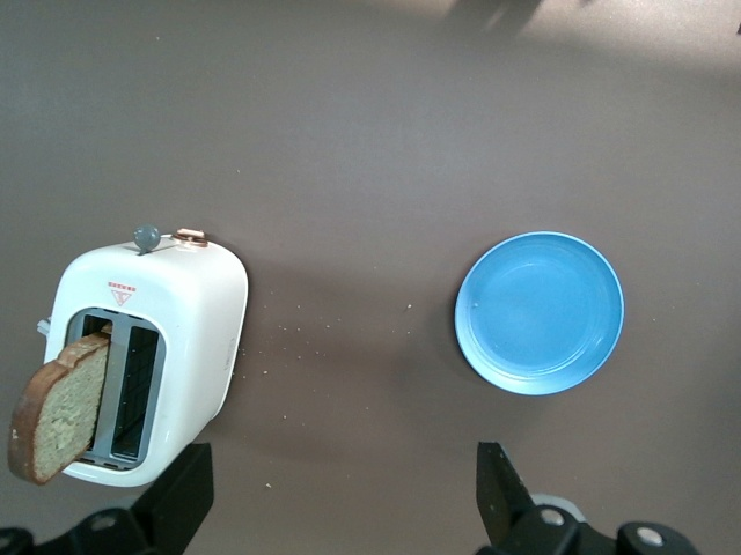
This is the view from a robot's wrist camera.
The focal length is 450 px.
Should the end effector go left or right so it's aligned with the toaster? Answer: left
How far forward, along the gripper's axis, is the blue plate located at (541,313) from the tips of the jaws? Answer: 38.4 centimetres
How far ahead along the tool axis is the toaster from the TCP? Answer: 22.3 centimetres
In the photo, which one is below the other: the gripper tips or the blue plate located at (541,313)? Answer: the gripper tips
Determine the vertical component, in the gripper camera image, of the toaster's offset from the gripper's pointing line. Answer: 1.5 centimetres up
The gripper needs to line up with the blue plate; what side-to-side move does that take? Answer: 21.3 centimetres right
